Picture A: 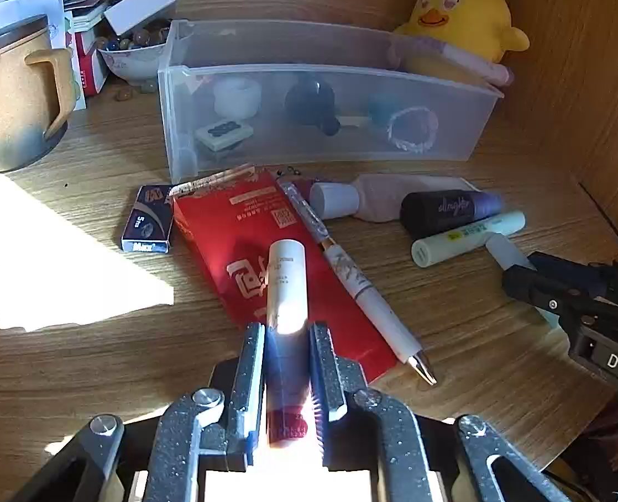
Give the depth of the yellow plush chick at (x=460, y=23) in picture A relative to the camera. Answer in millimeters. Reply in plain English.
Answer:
Estimated at 302 millimeters.
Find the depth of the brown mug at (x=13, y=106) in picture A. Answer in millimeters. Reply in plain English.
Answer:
Roughly 159 millimeters from the viewpoint.
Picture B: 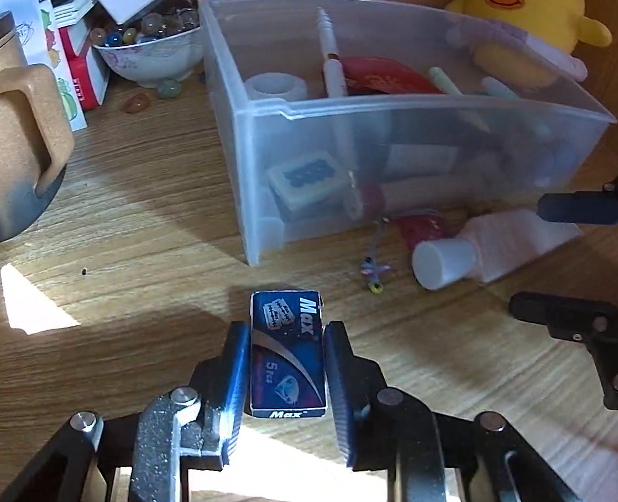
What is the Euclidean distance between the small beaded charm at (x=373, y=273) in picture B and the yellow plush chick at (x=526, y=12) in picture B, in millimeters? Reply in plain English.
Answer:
The distance is about 321 millimeters.
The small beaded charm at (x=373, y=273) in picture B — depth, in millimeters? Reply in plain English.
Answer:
150 millimeters from the camera.
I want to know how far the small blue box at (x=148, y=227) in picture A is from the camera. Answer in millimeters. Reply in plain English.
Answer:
It's roughly 168 millimeters from the lens.
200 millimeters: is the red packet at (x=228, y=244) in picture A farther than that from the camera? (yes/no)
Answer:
No.
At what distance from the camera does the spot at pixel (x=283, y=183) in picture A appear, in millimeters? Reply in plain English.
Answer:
Estimated at 188 millimeters.
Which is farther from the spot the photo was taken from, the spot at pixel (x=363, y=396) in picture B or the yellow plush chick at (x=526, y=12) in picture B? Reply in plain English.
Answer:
My answer is the yellow plush chick at (x=526, y=12) in picture B.
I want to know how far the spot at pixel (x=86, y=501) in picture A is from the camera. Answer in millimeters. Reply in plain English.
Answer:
The camera is 38 millimeters from the spot at pixel (x=86, y=501) in picture A.
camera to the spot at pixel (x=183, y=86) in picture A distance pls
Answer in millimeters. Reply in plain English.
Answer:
Depth: 160 millimeters.
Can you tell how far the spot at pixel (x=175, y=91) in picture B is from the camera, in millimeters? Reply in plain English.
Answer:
About 225 millimeters from the camera.
